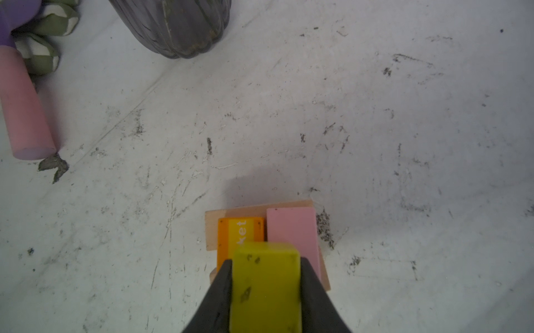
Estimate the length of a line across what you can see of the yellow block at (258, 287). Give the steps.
True span ≈ 2.8 cm
Edge pixels: (232, 287), (299, 287)
Apparent span = 299 - 232 = 67 px
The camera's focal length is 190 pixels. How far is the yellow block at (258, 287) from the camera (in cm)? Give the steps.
Depth = focal length * true span / apparent span = 190 * 2.8 / 67 = 7.9 cm
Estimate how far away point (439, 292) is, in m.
0.136
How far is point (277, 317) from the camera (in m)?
0.075
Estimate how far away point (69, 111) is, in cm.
19.0
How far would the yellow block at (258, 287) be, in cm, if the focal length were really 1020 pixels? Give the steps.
Depth = focal length * true span / apparent span = 1020 * 2.8 / 67 = 42.6 cm
